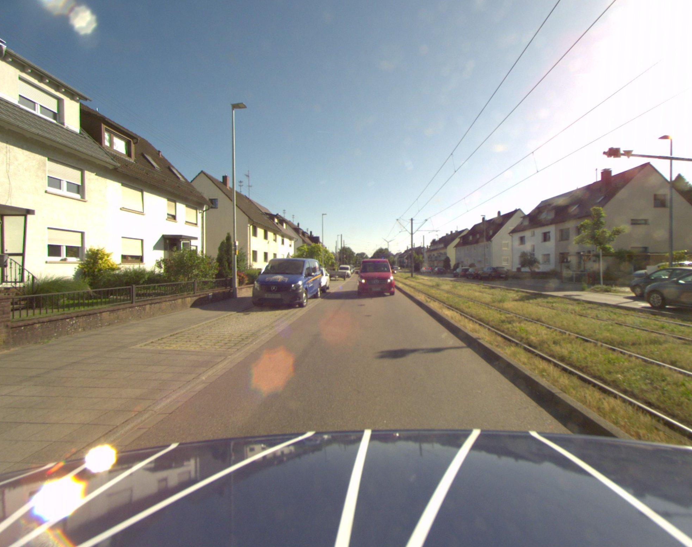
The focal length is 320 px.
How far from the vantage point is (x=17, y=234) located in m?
11.6

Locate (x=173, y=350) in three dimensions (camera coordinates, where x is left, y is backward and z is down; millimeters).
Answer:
(3376, -6669, 1513)

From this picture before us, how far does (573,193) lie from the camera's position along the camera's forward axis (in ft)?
123

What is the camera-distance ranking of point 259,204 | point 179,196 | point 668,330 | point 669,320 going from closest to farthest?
point 668,330 → point 669,320 → point 179,196 → point 259,204

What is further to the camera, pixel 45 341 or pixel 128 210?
pixel 128 210

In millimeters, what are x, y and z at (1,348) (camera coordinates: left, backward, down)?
(5713, -5832, 1244)

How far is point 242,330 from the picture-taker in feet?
28.0

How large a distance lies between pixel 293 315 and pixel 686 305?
12.6 metres

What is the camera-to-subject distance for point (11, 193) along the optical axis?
1171cm

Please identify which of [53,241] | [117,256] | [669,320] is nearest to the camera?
[669,320]

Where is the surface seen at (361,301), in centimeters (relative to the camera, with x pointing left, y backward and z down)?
(-79, -1490, 128)

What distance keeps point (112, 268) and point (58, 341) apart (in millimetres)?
9340

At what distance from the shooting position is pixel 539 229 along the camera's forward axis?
40573 mm

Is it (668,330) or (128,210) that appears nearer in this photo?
(668,330)

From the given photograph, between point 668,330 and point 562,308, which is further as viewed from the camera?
point 562,308

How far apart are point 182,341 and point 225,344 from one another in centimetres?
106

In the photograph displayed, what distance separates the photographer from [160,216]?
19.5 meters

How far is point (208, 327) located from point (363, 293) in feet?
27.7

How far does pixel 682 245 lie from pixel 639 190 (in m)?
6.97

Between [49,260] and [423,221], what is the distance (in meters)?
32.6

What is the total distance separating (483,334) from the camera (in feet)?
24.1

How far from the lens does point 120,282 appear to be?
1425 cm

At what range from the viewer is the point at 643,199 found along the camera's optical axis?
2925 centimetres
